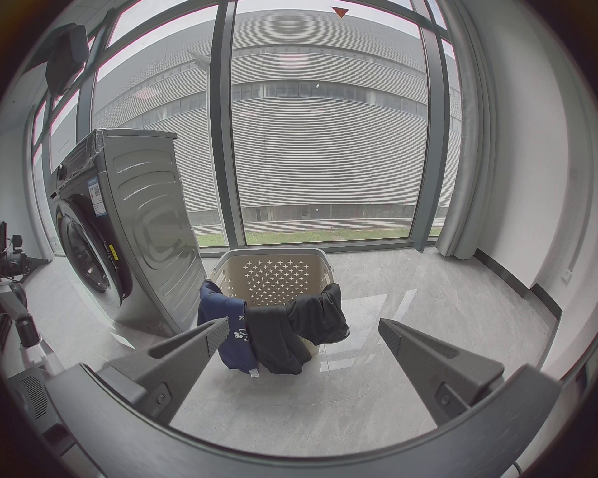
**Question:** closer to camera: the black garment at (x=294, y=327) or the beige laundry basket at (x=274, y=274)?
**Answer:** The black garment

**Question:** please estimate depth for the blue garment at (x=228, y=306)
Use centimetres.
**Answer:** 35.8cm

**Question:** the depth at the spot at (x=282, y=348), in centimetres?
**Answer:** 39.9cm

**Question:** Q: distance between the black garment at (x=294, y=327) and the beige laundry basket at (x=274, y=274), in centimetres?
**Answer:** 28.3cm

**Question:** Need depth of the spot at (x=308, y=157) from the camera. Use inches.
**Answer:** 38.9in

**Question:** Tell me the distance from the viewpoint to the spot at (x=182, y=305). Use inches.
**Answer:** 23.1in

